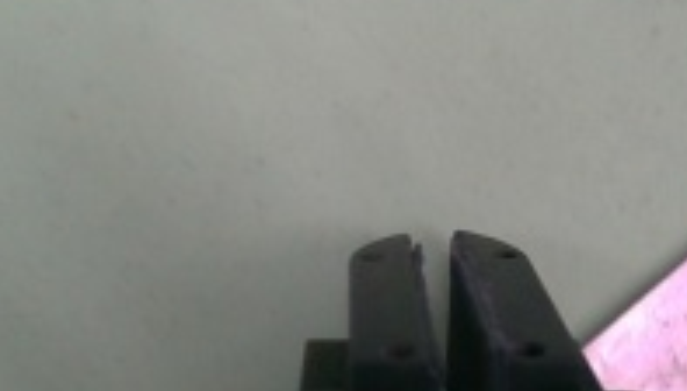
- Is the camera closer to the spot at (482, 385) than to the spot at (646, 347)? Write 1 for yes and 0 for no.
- 1
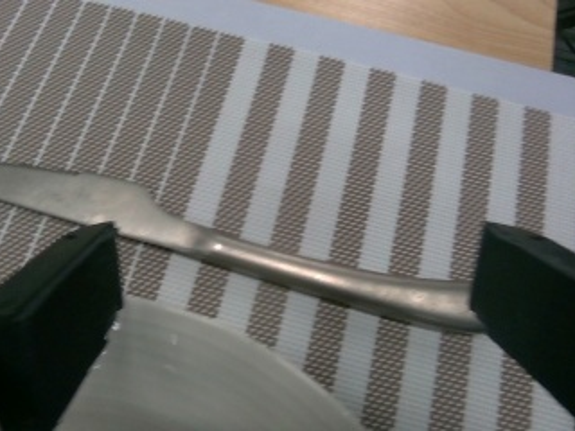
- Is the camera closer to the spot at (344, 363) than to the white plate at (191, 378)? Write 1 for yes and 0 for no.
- 0
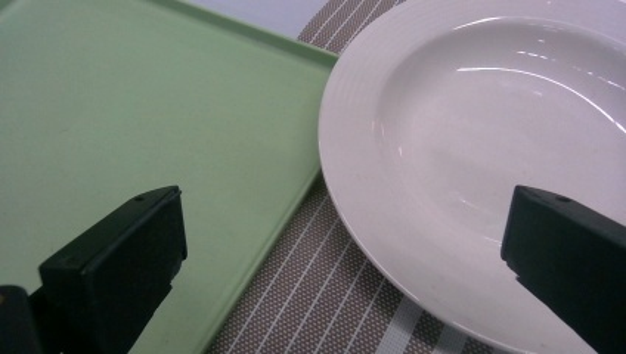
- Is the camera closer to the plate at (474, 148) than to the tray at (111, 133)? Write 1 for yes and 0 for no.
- 1
